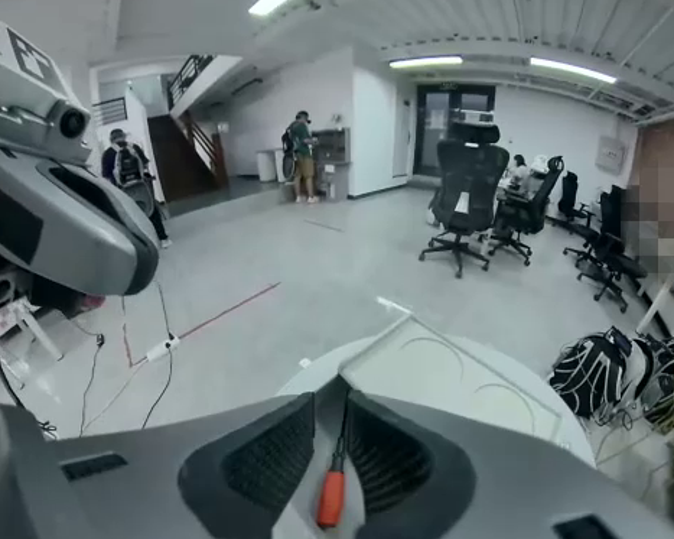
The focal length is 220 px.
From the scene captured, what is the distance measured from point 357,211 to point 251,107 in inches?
141.21

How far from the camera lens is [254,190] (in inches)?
139.23

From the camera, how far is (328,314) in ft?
4.35

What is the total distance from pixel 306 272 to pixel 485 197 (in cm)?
147.9

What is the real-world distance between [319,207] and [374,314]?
2411 millimetres

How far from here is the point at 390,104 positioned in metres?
3.48

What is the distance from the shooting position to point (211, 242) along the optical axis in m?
2.31

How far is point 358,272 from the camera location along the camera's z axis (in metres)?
1.73

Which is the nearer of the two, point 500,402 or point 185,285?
point 500,402

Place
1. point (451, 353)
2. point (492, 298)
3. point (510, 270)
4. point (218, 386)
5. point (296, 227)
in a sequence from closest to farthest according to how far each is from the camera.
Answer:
point (451, 353)
point (218, 386)
point (492, 298)
point (510, 270)
point (296, 227)

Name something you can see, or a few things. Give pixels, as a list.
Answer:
- screwdriver (329,497)

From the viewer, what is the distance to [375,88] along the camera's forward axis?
122.66 inches

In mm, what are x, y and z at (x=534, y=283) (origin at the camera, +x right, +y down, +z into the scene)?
(1788, 102, 1578)

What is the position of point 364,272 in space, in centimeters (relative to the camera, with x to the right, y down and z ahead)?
(22.0, 2.3, 173.3)

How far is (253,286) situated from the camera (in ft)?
5.14

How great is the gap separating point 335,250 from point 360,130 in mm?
2459

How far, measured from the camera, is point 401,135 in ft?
13.10

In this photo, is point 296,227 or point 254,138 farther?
point 254,138
